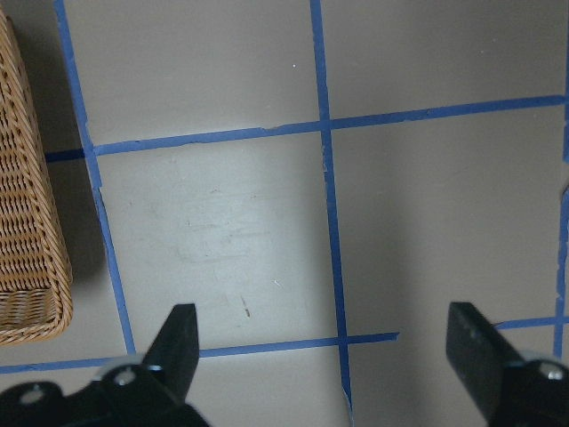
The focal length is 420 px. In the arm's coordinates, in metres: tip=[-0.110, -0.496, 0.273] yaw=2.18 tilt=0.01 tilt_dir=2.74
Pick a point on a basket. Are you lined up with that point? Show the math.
Basket: at (28, 223)
Spot straight below the gripper: (307, 196)
Error right in the picture ≈ -0.282 m
Error up in the picture ≈ -0.021 m
Picture right, in the arm's axes = (cos(yaw), sin(yaw)) = (cos(2.18), sin(2.18)) = (-0.572, 0.820)
Picture up, in the arm's axes = (-sin(yaw), cos(yaw)) = (-0.820, -0.572)
Move = error right × picture right + error up × picture up = -0.282 × (-0.572, 0.820) + (-0.021) × (-0.820, -0.572) = (0.179, -0.219) m
New position = tip + move = (-0.110, -0.496) + (0.179, -0.219) = (0.069, -0.715) m
Length of the move = √(0.179² + (-0.219)²) = 0.283 m
Lined up (within 0.02 m)? 0.283 ≥ 0.02, so no
